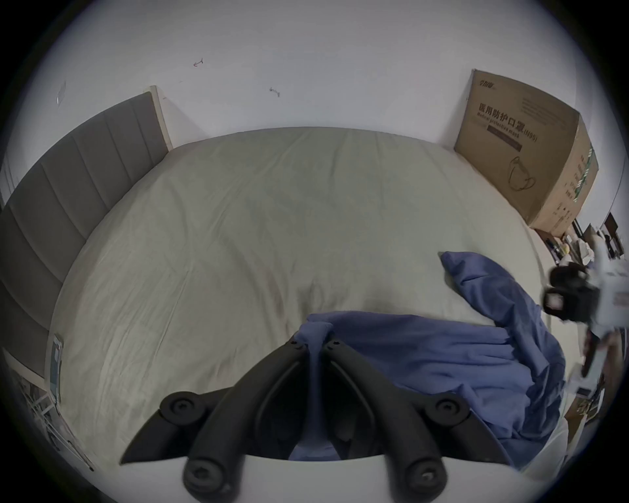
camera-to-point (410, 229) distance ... 11.4 in.
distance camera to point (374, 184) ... 14.7 in.
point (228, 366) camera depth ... 6.2 in.
